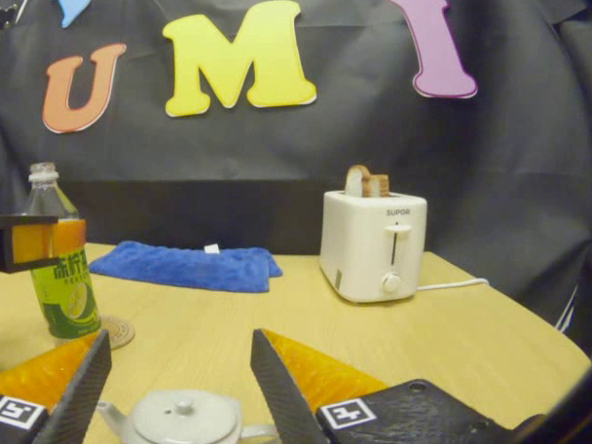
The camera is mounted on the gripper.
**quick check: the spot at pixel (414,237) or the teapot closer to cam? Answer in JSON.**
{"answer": "teapot"}

